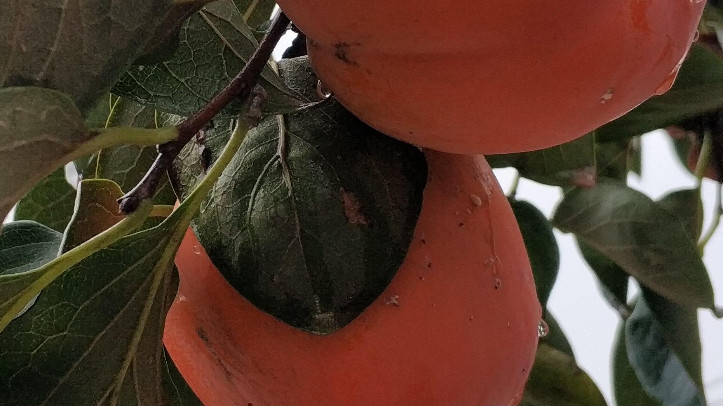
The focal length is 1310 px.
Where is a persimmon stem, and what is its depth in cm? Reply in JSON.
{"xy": [206, 116], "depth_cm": 20.8}
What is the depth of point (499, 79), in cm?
19.1
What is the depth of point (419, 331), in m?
0.224
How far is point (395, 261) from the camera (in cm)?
22.0
